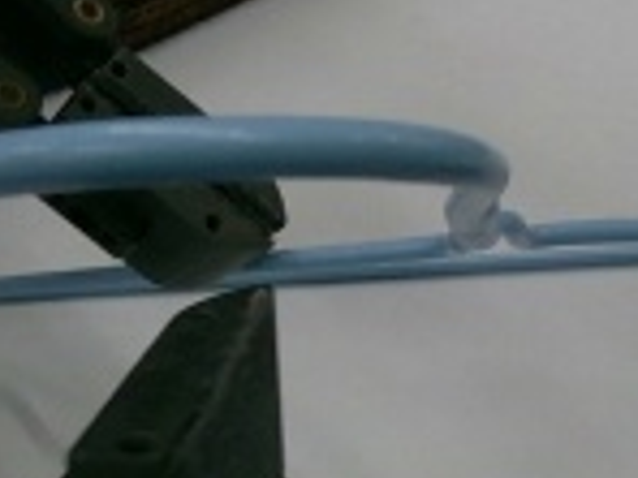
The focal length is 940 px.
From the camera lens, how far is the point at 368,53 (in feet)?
1.12

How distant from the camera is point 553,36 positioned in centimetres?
32.9

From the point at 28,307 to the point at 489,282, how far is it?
0.422 ft

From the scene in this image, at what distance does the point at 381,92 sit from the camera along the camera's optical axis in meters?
0.32

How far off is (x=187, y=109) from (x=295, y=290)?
9.6 centimetres

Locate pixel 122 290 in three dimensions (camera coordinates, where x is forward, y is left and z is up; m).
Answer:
(0.268, 0.053, -0.015)

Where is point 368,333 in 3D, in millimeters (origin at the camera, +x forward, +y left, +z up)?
(238, -13, -24)

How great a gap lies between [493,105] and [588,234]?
72 mm

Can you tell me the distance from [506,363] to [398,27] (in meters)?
0.17

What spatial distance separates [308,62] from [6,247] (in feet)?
0.40

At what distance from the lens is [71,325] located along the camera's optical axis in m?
0.26

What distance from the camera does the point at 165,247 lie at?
0.16 m

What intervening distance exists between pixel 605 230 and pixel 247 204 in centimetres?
11.8

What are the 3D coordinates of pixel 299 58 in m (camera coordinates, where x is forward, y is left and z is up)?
(0.349, 0.006, 0.065)

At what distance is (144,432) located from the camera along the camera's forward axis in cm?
7.5

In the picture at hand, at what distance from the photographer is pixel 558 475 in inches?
7.65

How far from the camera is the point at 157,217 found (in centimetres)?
16.2

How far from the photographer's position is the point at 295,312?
0.25m
